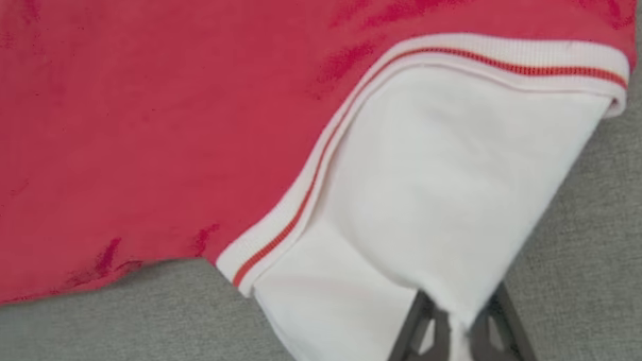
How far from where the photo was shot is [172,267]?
0.761ft

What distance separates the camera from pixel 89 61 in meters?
0.262

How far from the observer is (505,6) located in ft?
0.487

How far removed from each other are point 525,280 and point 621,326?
0.106 feet

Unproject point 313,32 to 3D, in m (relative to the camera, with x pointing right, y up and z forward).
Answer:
(-0.002, 0.051, 0.194)

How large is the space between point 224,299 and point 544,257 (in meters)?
0.127

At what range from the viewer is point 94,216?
24.4 centimetres

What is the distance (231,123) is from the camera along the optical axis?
211mm

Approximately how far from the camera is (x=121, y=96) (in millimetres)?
248

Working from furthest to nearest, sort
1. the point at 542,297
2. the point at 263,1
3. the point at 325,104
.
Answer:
the point at 263,1, the point at 325,104, the point at 542,297

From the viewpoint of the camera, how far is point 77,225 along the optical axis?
248 millimetres

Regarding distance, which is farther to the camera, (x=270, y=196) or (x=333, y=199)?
(x=270, y=196)

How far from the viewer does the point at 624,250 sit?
0.465 ft

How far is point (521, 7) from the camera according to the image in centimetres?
14.6

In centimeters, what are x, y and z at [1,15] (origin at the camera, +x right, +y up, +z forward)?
(-14.7, 7.6, 29.0)

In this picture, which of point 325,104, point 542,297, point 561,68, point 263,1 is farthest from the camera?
point 263,1

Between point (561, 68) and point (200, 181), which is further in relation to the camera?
point (200, 181)

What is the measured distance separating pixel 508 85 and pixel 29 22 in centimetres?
24.2

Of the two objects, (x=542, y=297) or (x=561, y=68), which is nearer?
(x=561, y=68)

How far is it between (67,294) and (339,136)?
175 mm

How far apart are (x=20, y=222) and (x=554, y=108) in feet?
0.798

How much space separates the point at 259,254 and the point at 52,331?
0.154m

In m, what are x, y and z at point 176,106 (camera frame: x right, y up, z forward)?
(-0.055, 0.028, 0.229)
